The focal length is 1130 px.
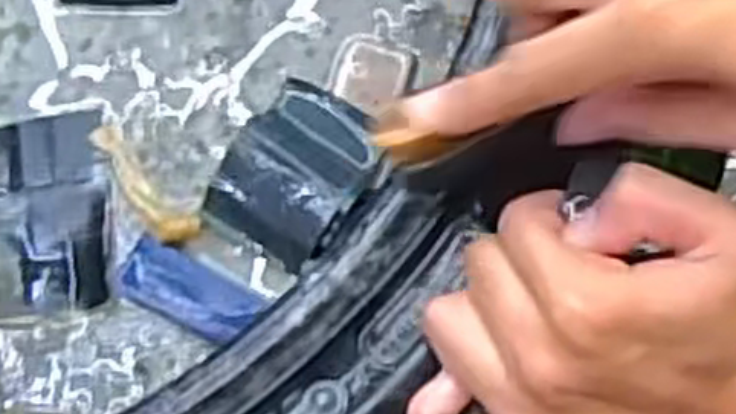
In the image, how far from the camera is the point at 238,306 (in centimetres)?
62.0

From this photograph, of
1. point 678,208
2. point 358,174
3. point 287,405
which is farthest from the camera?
point 358,174

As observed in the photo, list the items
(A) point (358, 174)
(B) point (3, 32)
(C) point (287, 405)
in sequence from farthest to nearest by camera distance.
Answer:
(B) point (3, 32) → (A) point (358, 174) → (C) point (287, 405)

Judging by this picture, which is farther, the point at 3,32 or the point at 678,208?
the point at 3,32

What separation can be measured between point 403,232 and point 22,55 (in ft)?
1.29

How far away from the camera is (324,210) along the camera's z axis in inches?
24.34

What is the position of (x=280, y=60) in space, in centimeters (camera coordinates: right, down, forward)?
(-5.1, -8.6, 66.7)

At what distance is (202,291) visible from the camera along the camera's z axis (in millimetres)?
624

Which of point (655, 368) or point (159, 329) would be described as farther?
point (159, 329)

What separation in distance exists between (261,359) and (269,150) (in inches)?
10.30

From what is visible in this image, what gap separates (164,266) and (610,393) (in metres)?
0.36

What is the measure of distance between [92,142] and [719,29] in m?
0.47

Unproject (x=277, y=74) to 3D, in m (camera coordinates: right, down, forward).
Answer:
(-0.053, -0.077, 0.665)

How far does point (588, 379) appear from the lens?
0.31m

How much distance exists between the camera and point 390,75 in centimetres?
64.8

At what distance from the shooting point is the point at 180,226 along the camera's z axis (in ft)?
2.08

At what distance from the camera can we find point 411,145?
0.33 meters

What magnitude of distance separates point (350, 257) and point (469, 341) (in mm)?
65

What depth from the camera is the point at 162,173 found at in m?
0.65

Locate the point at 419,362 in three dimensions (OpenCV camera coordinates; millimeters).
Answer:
(16, 49, 359)

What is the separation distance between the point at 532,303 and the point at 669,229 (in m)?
0.04

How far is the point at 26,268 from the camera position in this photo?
65.0 cm

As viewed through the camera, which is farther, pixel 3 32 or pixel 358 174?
pixel 3 32
